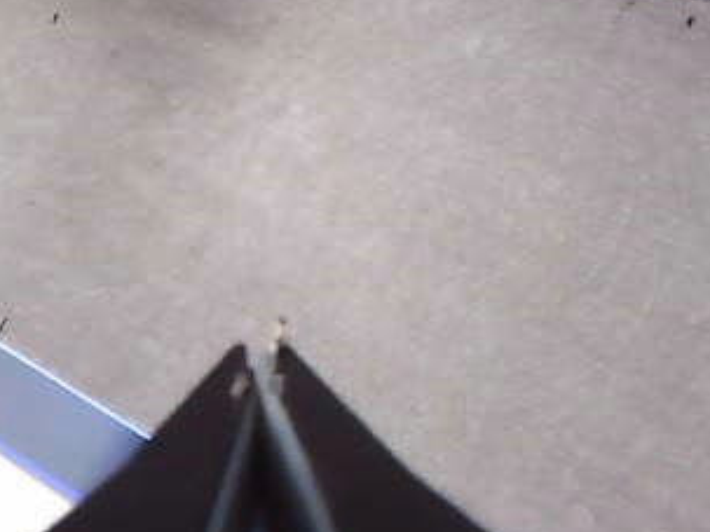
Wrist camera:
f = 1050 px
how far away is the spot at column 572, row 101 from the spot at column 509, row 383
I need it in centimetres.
11.8 cm
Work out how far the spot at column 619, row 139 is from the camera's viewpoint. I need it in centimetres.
43.2 cm
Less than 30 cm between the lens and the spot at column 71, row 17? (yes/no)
no
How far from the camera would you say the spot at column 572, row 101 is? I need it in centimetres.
44.0 cm
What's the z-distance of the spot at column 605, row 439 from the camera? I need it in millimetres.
409 mm
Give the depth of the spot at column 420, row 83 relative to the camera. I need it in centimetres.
45.9 cm
